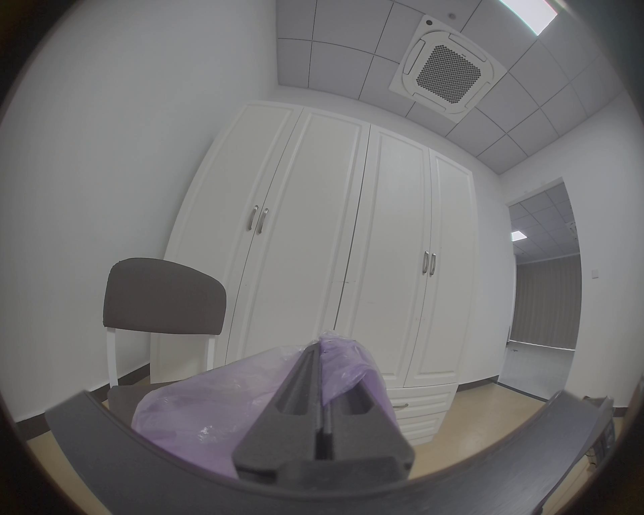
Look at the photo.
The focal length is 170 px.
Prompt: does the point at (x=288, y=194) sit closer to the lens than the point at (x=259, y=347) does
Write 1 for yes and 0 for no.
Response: 0

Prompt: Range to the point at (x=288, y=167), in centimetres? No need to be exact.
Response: 73 centimetres

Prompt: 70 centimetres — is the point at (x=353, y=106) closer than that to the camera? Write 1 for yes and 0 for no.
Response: 0

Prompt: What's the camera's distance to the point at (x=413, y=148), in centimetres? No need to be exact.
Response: 85 centimetres

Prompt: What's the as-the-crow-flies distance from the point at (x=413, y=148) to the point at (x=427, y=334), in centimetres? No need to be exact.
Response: 102 centimetres

